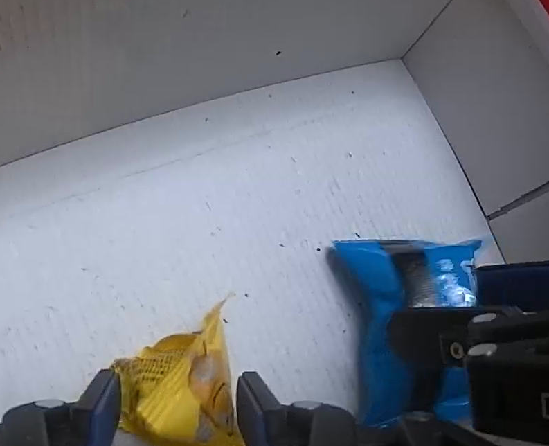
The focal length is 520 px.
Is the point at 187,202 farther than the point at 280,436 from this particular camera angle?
Yes

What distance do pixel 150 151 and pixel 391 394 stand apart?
5.32 inches

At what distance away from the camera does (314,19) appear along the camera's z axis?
204mm

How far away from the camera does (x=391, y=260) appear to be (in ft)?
0.65

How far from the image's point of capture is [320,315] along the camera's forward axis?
0.694 feet

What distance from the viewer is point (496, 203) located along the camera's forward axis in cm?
25.2

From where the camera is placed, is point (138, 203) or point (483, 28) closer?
point (138, 203)

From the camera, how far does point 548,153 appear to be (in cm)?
21.2

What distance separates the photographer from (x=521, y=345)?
0.341 ft

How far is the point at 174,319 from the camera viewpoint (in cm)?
19.0

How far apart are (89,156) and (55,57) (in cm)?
5.7

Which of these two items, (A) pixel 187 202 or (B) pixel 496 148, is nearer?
(A) pixel 187 202

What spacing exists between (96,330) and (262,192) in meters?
0.09

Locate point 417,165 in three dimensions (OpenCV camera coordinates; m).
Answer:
(0.073, -0.030, 0.256)

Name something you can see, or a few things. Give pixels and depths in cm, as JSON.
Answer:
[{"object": "white cardboard box", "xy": [122, 21], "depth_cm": 15.0}, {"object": "yellow snack packet", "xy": [184, 402], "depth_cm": 13.3}]

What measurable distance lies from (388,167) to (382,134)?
0.02 m

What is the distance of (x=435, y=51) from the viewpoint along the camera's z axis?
255 mm

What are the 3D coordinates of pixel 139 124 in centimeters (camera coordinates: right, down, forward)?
(-5.6, -4.2, 20.9)
